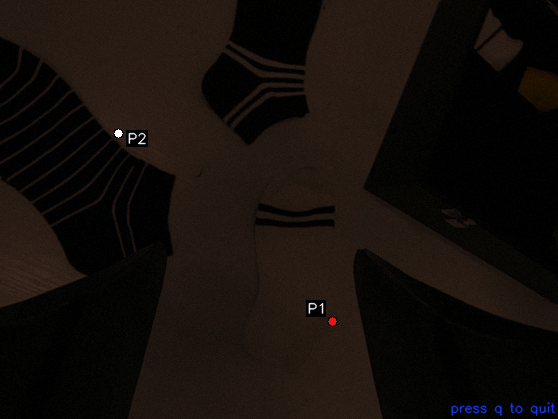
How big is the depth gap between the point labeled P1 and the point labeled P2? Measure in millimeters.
70 millimeters.
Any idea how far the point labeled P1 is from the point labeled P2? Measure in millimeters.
259 millimeters.
